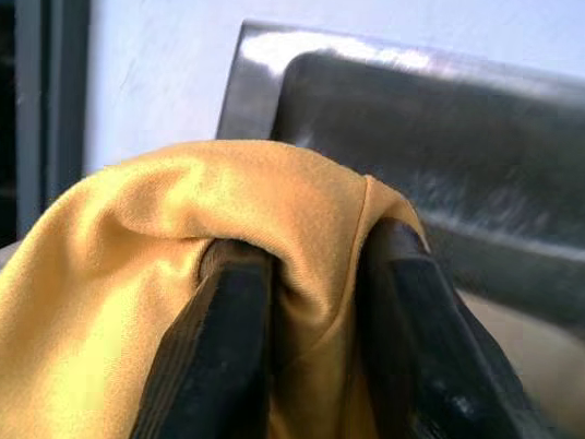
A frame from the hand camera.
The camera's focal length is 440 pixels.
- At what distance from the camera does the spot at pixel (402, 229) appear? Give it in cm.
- 8.0cm
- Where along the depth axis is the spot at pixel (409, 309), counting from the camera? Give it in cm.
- 6.4cm
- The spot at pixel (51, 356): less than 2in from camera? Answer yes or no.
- No
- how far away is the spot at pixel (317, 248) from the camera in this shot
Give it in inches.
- 2.9in
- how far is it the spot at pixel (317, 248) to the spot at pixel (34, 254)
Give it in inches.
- 2.4in
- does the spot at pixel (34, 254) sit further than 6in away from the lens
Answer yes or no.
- No
